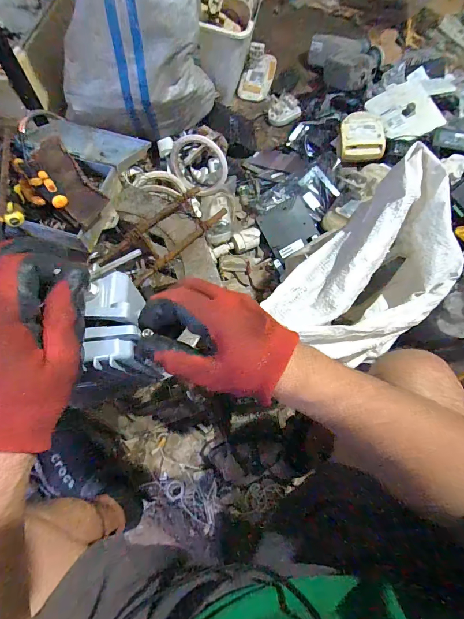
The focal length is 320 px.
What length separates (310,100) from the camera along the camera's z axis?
3.861ft

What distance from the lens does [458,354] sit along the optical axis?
65.1 centimetres

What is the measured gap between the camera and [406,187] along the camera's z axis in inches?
19.18

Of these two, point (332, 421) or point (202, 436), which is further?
point (202, 436)

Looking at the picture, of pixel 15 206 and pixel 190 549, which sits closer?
pixel 15 206

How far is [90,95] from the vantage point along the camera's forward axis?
33.41 inches

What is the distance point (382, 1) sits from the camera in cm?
123.6

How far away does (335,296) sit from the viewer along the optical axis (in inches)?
18.90

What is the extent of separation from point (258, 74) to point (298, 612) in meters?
1.44

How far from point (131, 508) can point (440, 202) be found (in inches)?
31.95

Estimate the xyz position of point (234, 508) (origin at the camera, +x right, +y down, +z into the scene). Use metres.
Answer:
(0.005, 0.470, 0.761)

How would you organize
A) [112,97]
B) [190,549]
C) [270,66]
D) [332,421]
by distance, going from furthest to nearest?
[270,66], [112,97], [190,549], [332,421]

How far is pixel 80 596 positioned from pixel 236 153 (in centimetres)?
112.3

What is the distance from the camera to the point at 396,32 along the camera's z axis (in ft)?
4.17

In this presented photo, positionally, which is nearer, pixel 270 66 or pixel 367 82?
pixel 367 82

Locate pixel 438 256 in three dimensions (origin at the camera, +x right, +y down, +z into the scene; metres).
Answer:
(0.331, -0.085, 0.515)

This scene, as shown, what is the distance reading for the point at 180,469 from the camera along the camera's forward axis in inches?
30.87

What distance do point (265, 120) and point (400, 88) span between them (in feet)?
1.44

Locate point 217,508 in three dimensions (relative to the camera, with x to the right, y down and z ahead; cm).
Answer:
(-3.5, 46.6, 75.5)

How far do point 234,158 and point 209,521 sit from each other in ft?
3.46

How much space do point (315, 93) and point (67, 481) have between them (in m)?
1.38

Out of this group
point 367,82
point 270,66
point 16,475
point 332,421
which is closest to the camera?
point 16,475

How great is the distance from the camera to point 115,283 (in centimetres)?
26.5
